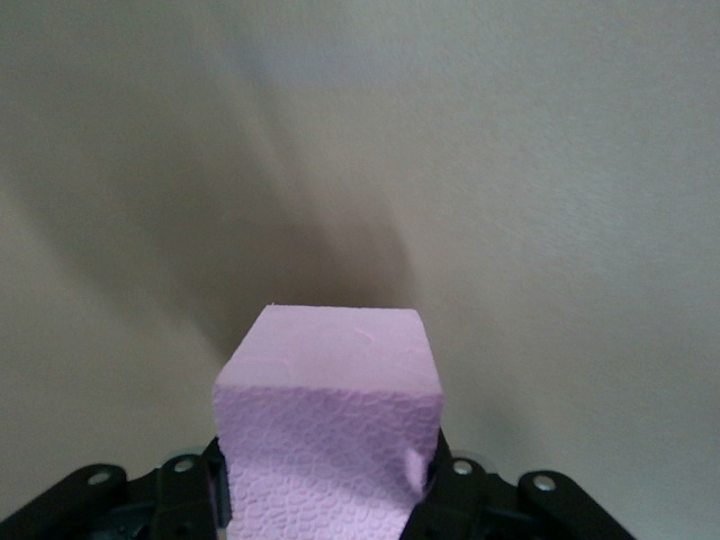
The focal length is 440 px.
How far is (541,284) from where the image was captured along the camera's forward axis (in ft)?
0.582

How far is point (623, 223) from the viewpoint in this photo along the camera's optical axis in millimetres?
167

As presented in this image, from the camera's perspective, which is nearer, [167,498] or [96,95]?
[167,498]

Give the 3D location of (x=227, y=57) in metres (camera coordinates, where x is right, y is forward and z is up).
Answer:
(-0.050, 0.158, 0.079)

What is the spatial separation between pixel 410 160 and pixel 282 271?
0.227ft

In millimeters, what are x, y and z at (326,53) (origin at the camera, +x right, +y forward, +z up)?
(-13, 155, 79)

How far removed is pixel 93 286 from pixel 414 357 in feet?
0.498

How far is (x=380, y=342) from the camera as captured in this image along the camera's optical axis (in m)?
0.136

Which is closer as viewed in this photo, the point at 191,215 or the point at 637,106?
the point at 637,106

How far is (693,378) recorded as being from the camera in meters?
0.186

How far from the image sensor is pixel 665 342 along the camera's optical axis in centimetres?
18.2

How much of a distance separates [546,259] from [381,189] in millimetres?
71

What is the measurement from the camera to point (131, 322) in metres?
0.198

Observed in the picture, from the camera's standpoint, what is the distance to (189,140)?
0.555 feet

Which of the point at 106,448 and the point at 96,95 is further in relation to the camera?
the point at 106,448

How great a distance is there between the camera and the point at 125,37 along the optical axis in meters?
0.159

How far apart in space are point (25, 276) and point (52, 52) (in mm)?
97

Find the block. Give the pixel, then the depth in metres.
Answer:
(325,394), 0.111 metres
